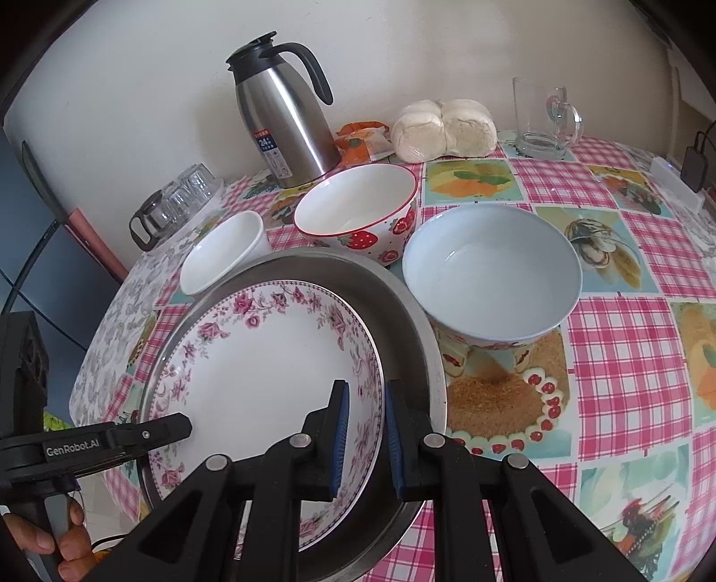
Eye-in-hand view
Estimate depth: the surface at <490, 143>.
Its depth is about 11 inches.
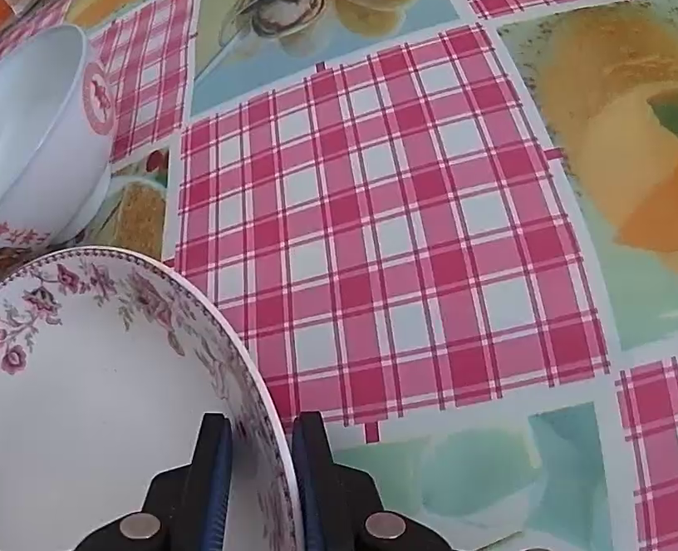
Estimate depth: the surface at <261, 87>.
Its depth is about 7 inches.
